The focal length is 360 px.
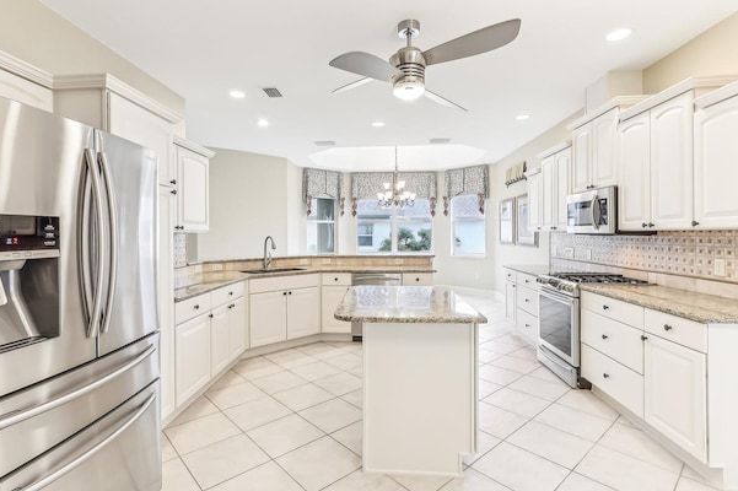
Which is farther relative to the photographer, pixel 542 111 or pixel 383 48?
pixel 542 111

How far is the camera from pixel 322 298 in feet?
14.3

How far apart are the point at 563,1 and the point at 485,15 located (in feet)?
1.49

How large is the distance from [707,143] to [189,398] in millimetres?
3916

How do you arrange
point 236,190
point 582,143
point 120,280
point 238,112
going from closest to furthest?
point 120,280
point 582,143
point 238,112
point 236,190

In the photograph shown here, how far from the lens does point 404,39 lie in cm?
263

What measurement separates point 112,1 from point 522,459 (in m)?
3.71

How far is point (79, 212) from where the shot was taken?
138 cm

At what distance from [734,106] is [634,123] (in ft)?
2.46

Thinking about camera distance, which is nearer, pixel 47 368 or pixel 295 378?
pixel 47 368

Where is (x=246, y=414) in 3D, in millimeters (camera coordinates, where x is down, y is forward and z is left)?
(1262, 2699, 921)

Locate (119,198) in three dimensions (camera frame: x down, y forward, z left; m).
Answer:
(-0.21, 1.57, 1.10)

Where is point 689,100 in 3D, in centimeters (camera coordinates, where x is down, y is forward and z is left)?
(-94, 234, -207)

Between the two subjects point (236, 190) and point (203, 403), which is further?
point (236, 190)

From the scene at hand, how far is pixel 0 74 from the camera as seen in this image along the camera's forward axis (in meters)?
1.78

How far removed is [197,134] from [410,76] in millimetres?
4202

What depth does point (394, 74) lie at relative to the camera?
2.06m

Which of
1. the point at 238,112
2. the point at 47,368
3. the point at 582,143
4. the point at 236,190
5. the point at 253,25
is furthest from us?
the point at 236,190

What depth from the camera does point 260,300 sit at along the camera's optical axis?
12.7 ft

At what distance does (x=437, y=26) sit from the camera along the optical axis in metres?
2.45

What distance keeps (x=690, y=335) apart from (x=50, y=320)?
118 inches

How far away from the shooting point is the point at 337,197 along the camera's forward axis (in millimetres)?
7862

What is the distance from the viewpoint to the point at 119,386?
158 centimetres
